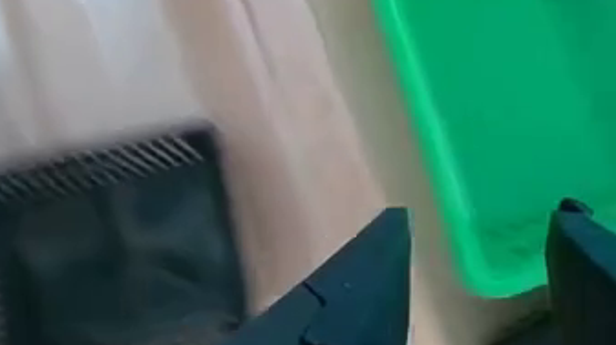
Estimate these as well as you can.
In camera coordinates, the spot at (457, 72) has a depth of 8.5 inches.
The spot at (395, 10) and the spot at (430, 134) are 1.4 inches apart.
Measured from the camera, the spot at (395, 10) is 6.1 inches away.
Of the spot at (465, 320) and the spot at (430, 134), the one in front from the camera's view is the spot at (430, 134).
The range from the camera to the spot at (505, 210) is 8.4 inches.
By my estimate, the spot at (545, 154) is 8.4 inches from the camera.
The spot at (236, 316) has a depth from the camera of 14.3 inches.
